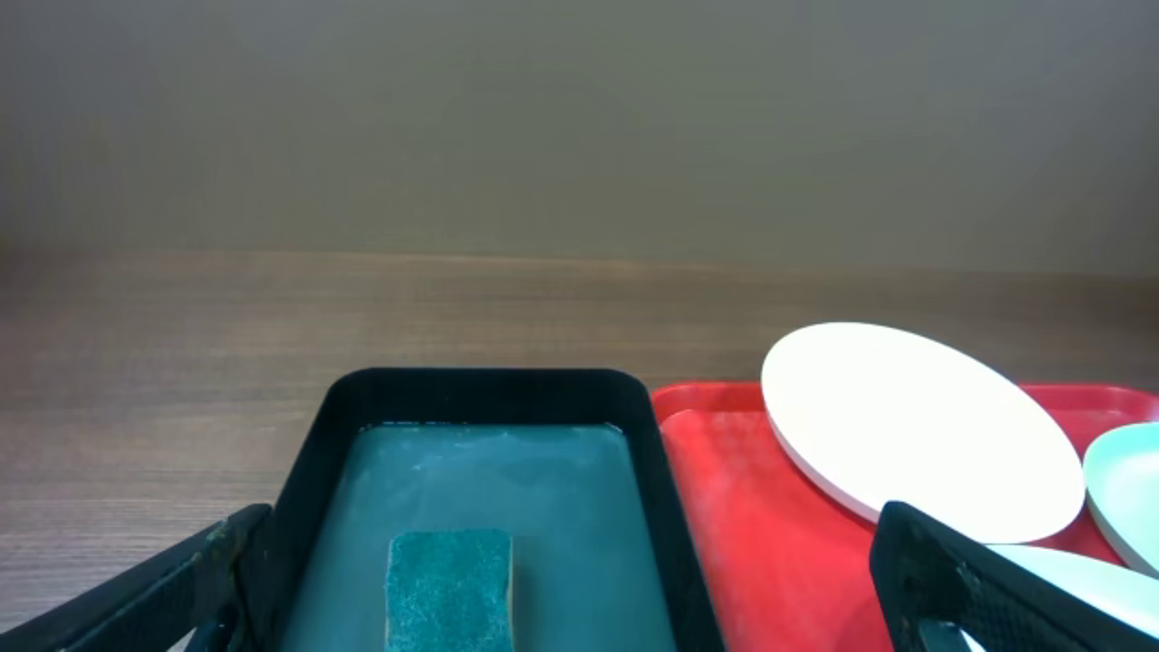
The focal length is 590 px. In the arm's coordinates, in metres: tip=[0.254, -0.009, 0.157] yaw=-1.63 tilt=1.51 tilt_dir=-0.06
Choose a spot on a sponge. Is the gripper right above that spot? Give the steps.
Sponge: at (450, 584)
Going straight down, the gripper lands: below the image
Offset right in the image: about -0.045 m
Offset up in the image: about 0.093 m
Image right, in the arm's axes = (cos(yaw), sin(yaw)) = (cos(-1.63), sin(-1.63)) = (-0.059, -0.998)
Image up, in the arm's axes = (-sin(yaw), cos(yaw)) = (0.998, -0.059)
Move = offset right * image right + offset up * image up = -0.045 * (-0.059, -0.998) + 0.093 * (0.998, -0.059) = (0.095, 0.039) m
New position = tip + move = (0.254, -0.009) + (0.095, 0.039) = (0.349, 0.030) m
Length of the move = sqrt(0.095^2 + 0.039^2) = 0.103 m
Lined up (within 0.02 m)? 0.103 >= 0.02, so no
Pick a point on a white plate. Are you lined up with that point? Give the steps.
White plate: at (915, 426)
Going straight down, the gripper lands: below the image
Offset right in the image: about 0.234 m
Offset up in the image: about 0.241 m
Image right, in the arm's axes = (cos(yaw), sin(yaw)) = (cos(-1.63), sin(-1.63)) = (-0.059, -0.998)
Image up, in the arm's axes = (-sin(yaw), cos(yaw)) = (0.998, -0.059)
Move = offset right * image right + offset up * image up = 0.234 * (-0.059, -0.998) + 0.241 * (0.998, -0.059) = (0.227, -0.248) m
New position = tip + move = (0.254, -0.009) + (0.227, -0.248) = (0.481, -0.257) m
Length of the move = sqrt(0.227^2 + (-0.248)^2) = 0.336 m
Lined up (within 0.02 m)? 0.336 >= 0.02, so no
